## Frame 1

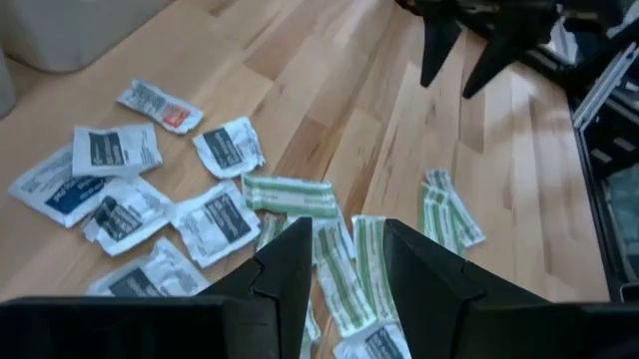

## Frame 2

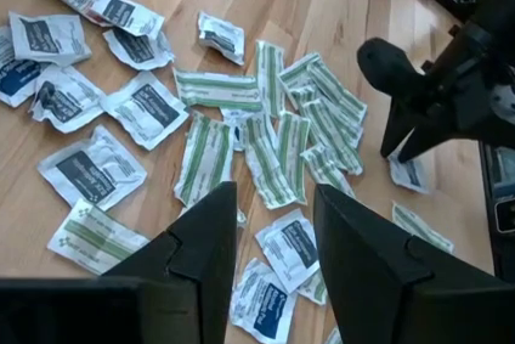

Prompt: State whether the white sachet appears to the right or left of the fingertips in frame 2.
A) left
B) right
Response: A

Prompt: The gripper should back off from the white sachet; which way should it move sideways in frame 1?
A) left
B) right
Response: B

